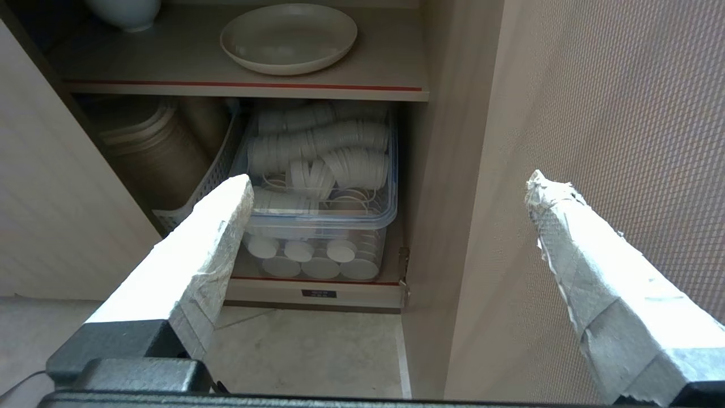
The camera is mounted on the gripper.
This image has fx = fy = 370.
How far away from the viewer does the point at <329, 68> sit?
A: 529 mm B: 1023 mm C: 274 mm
A: 529 mm
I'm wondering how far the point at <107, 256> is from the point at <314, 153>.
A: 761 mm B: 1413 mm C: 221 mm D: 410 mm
D: 410 mm
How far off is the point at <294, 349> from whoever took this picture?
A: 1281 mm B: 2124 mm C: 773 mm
C: 773 mm
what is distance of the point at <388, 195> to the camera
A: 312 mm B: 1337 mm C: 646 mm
C: 646 mm
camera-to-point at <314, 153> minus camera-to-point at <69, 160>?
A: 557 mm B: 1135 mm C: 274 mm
C: 274 mm
